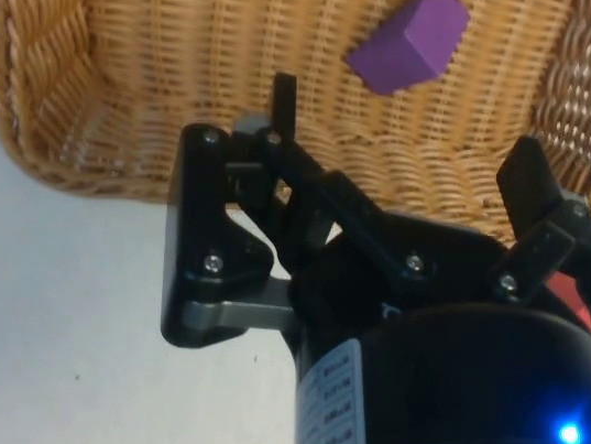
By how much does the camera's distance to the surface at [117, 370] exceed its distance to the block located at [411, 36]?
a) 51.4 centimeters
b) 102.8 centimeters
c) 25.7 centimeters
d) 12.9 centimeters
d)
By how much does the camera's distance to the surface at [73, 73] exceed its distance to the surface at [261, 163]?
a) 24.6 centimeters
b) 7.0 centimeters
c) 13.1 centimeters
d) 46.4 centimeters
c)
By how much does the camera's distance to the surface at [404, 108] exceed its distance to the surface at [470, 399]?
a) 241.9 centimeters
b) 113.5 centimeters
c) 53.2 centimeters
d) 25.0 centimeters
d)
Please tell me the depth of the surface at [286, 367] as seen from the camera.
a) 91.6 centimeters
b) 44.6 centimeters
b)
